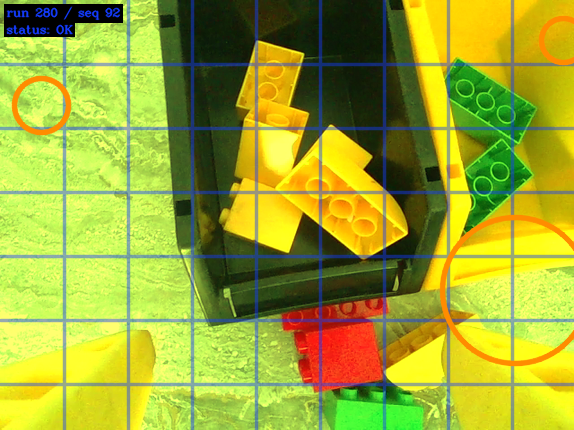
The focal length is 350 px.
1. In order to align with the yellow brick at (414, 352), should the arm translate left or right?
Right.
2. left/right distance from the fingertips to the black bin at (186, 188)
Maybe 4.7 centimetres left.
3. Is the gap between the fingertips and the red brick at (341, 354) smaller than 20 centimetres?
Yes.
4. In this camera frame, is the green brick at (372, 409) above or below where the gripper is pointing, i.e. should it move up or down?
Move the hand down.
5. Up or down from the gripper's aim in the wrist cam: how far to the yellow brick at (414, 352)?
Roughly 8.0 centimetres down.
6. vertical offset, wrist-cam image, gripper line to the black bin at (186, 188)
Just 1.7 centimetres up.
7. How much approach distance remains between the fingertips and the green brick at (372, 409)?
Approximately 5.5 centimetres.
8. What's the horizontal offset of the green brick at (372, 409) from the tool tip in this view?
It comes to 4.1 centimetres right.
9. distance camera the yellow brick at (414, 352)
It's 19.4 centimetres away.
